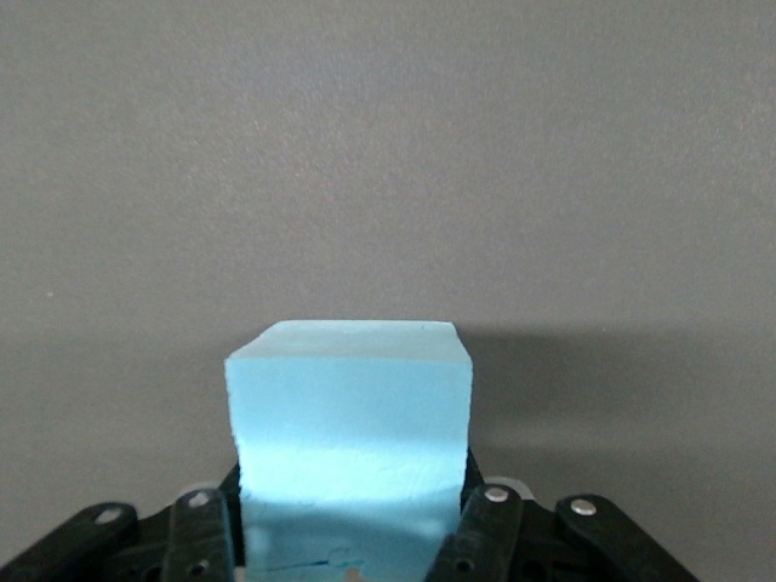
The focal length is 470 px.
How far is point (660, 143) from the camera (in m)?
0.16
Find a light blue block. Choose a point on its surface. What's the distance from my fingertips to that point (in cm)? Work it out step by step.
Where the fingertips would meet: pixel (362, 473), depth ≈ 16.4 cm
Light blue block: pixel (348, 411), depth ≈ 10.5 cm
Ahead = object depth - fingertip depth = 10.5 - 16.4 = -5.9 cm
Right of the fingertips ≈ 0.1 cm
Down from the fingertips ≈ -3.6 cm
Total distance = √(ahead² + right² + down²) = √((-5.9)² + 0.1² + (-3.6)²) = 6.9 cm
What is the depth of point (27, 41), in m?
0.17
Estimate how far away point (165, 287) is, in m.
0.17
